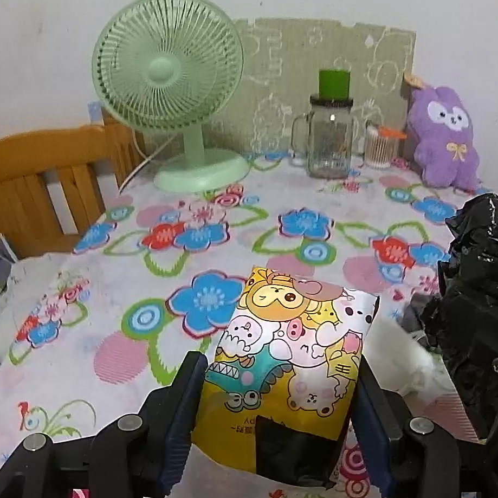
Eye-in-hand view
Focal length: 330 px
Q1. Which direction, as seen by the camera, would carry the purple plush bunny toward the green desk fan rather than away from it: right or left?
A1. left

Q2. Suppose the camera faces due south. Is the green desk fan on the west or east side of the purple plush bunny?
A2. east

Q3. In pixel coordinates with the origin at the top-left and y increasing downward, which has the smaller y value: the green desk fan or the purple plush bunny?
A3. the green desk fan

